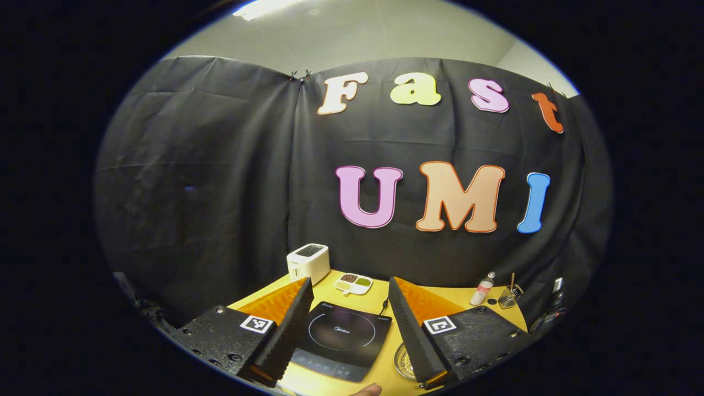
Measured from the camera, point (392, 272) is 74.8 centimeters away.
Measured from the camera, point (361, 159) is 74.7 centimeters away.
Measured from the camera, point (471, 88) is 50.3 centimeters away.
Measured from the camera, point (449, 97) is 56.4 centimeters away.
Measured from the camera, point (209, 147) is 57.9 centimeters away.
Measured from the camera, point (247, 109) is 70.9 centimeters away.
